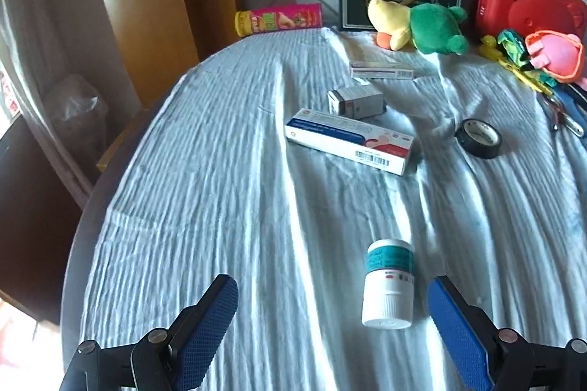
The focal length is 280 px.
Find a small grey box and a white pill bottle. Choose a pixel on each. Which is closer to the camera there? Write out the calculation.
Small grey box: at (355, 102), depth ≈ 30.1 cm
White pill bottle: at (388, 284), depth ≈ 16.5 cm
Compare the depths: 16.5 < 30.1
Answer: white pill bottle
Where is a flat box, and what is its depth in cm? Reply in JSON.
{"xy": [382, 70], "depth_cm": 37.7}
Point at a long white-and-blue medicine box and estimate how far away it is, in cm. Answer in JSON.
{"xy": [349, 141], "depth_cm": 26.1}
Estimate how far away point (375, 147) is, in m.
0.255
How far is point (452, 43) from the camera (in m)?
0.393
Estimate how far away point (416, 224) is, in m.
0.223
